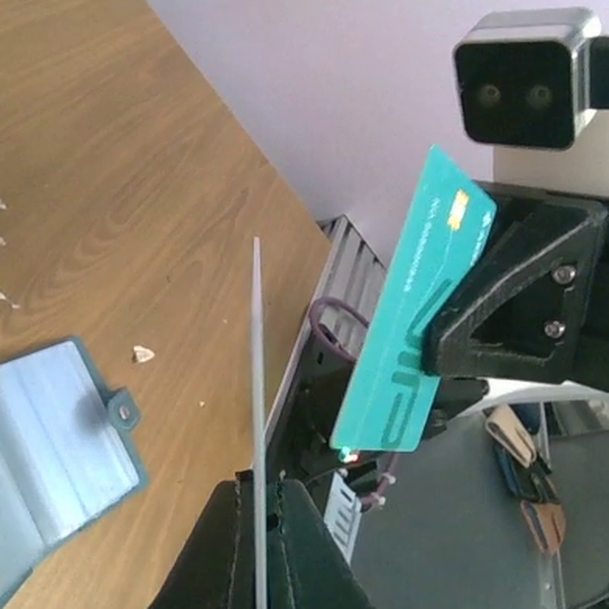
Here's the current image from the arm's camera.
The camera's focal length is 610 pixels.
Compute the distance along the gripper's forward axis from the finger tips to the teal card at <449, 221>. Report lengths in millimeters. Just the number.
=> 101
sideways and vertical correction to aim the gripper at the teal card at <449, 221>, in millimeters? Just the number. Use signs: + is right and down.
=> 56, -15
